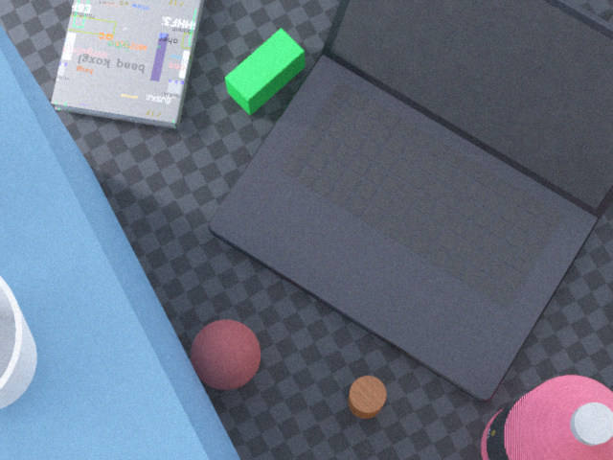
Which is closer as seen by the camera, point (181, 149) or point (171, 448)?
point (171, 448)

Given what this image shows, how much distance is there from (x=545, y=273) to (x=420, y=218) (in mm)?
134

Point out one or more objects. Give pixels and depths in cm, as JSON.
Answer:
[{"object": "ball", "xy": [225, 355], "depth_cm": 118.6}, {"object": "laptop", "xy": [437, 174], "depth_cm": 127.9}]

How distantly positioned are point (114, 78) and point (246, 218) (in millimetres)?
198

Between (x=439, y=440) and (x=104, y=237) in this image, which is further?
(x=439, y=440)

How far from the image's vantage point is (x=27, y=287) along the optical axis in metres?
0.726

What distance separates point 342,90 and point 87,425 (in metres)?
0.661

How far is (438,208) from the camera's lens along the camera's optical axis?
4.169ft

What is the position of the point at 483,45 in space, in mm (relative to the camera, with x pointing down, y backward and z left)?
(-174, -1205, -167)

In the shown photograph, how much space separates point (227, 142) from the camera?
4.271ft

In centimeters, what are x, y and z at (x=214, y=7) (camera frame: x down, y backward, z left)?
(-23.3, -133.5, 9.7)

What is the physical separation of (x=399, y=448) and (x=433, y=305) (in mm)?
142

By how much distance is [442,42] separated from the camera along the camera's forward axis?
1.226 meters

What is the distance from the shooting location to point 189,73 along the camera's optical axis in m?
1.316

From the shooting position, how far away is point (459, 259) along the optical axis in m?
1.260

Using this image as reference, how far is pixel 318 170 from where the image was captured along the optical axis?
1.281 metres

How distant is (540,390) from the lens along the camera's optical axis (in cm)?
100.4

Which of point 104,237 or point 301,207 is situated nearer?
point 104,237
